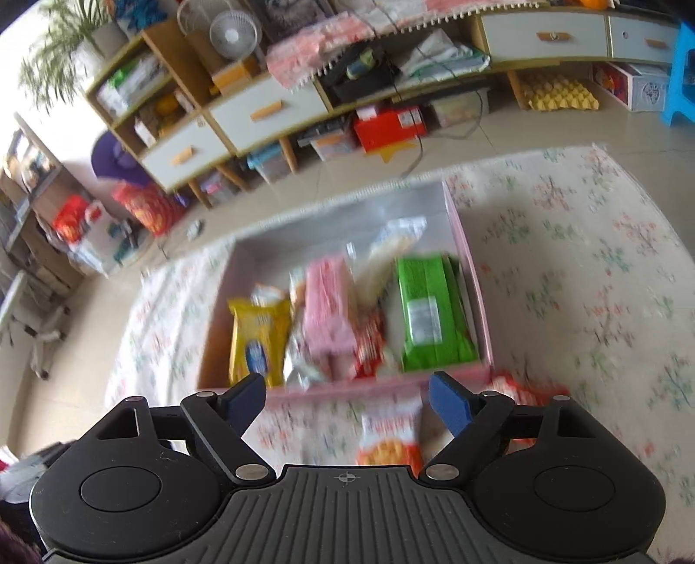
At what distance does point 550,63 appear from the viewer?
26.24 inches

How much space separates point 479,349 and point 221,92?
107.2cm

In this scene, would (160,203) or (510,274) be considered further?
(160,203)

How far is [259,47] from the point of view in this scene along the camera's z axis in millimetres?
833

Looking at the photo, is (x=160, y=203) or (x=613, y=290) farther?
(x=160, y=203)

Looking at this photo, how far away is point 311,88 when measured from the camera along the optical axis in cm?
84.2

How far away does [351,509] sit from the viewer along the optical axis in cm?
4.8

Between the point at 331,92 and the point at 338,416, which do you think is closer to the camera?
the point at 338,416

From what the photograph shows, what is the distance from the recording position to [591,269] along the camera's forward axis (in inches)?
9.04

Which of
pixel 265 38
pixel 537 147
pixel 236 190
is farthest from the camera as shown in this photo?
pixel 236 190

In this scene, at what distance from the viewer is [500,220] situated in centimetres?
29.7

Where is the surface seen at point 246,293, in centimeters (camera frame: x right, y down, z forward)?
(-11.9, -0.7, 36.6)

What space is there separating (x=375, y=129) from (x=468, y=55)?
400 millimetres

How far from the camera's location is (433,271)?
0.797 feet

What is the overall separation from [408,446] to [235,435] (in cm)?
15.8

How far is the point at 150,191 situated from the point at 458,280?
4.879ft

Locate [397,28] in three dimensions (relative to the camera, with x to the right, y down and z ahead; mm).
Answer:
(136, -759, 665)

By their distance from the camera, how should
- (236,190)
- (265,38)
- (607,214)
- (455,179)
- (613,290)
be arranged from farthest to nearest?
(236,190), (265,38), (455,179), (607,214), (613,290)

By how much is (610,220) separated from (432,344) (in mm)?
237

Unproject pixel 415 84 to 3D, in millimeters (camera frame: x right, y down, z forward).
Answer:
(199, -643, 799)

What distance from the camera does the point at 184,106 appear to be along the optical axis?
97.7 cm

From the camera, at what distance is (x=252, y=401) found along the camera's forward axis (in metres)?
0.11

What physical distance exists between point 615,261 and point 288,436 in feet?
1.10
